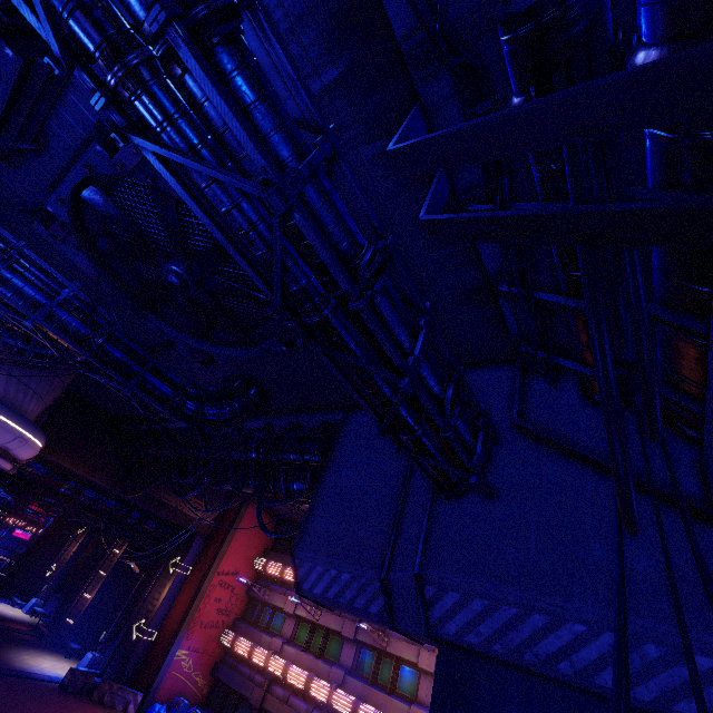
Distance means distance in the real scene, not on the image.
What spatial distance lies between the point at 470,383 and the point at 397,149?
19.1 feet

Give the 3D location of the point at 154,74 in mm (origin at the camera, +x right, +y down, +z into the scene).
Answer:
(-1521, -2124, 2682)

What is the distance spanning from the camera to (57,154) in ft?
25.0

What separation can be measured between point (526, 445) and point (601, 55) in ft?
18.4

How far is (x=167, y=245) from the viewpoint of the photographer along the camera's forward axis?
25.1ft

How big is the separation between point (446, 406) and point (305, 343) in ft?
7.55

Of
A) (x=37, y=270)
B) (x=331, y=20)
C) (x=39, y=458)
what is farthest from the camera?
(x=39, y=458)

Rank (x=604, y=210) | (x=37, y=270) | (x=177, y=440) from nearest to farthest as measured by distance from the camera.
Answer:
1. (x=604, y=210)
2. (x=37, y=270)
3. (x=177, y=440)

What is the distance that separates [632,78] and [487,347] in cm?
630

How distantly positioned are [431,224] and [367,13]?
2.82m

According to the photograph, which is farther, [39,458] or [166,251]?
[39,458]

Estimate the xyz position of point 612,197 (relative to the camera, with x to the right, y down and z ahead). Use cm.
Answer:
(226, -140, 315)

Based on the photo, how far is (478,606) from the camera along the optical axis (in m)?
5.51

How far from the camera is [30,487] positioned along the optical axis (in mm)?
22656

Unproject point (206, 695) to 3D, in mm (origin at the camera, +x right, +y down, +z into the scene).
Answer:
(-9792, 22168, 23297)

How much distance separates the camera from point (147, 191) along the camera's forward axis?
681 centimetres

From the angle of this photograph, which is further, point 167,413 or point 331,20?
point 167,413

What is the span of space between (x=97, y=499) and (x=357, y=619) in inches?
755

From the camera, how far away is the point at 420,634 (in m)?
6.75

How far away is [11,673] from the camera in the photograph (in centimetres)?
1866

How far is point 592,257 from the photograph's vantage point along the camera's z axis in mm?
2770

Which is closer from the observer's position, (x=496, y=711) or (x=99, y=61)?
(x=99, y=61)

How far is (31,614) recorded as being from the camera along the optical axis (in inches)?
1152
